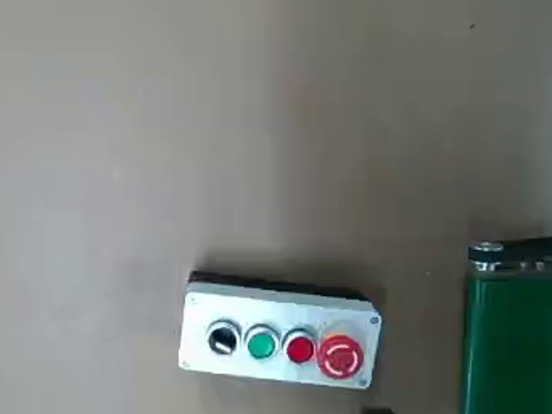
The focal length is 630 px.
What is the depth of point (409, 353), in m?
0.61
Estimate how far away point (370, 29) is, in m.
0.56
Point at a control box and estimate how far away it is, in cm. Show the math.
Location: (251, 327)
Opposite edges: (184, 320), (379, 342)
Apparent size = sqrt((379 - 184)**2 + (342 - 320)**2) = 196 px
True size ~ 16.9 cm
Distance = focal length * true size / apparent size = 630 * 16.9 / 196 = 54.3 cm
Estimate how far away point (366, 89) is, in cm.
56.7
